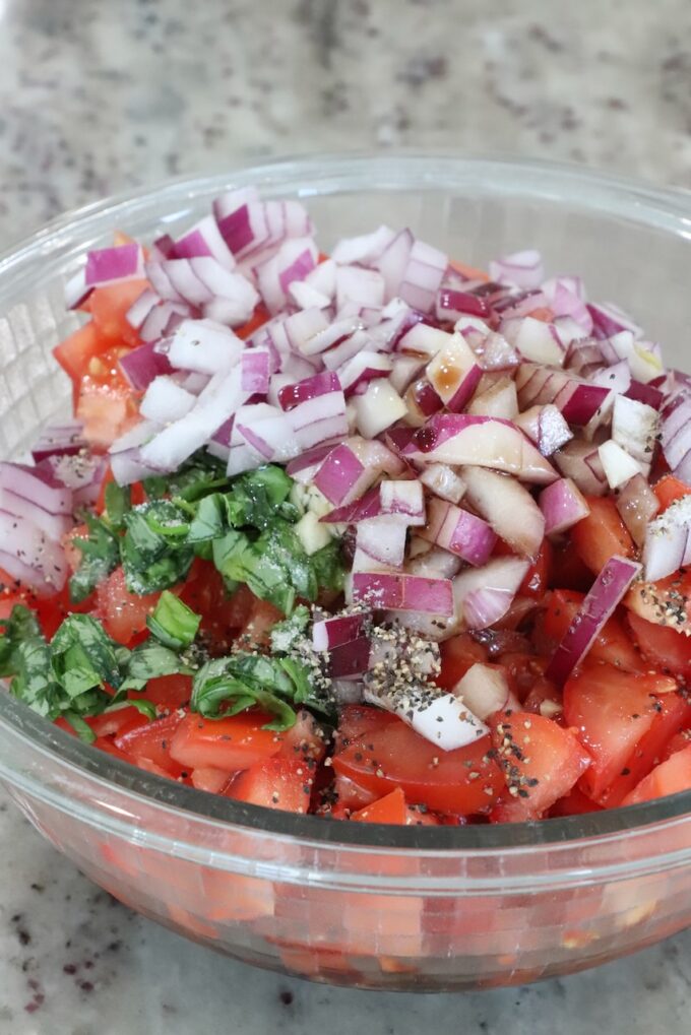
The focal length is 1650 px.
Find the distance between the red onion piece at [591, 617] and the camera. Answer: 12.1 inches or so.
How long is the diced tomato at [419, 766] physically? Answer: I'd guess 1.2 inches.
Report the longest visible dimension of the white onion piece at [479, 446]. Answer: close to 1.1 inches
